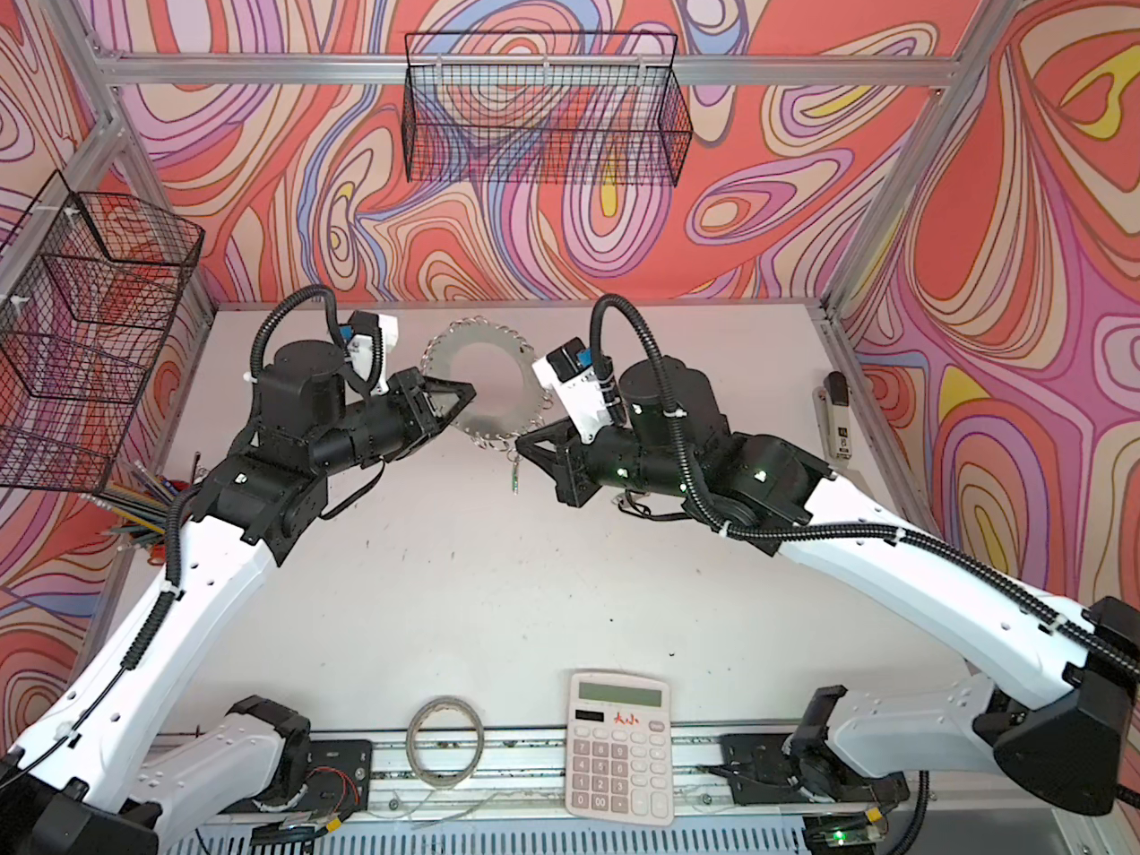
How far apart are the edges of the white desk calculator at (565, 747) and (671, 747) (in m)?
0.120
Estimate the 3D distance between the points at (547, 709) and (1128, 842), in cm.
63.4
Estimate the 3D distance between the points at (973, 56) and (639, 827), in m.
1.073
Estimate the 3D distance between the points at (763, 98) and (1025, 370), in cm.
51.7
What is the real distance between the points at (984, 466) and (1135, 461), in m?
0.222
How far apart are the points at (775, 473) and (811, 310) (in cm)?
86.9
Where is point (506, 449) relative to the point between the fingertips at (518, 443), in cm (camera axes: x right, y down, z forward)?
-1.2, 0.7, 0.1
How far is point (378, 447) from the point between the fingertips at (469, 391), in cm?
13.0
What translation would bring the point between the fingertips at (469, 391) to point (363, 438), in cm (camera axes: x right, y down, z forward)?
-9.1, 3.9, -10.5
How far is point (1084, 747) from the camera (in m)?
0.397
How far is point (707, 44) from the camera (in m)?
0.938
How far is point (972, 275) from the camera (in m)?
0.919
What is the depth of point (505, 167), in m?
1.084
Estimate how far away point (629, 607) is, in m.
0.878
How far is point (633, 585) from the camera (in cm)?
90.0
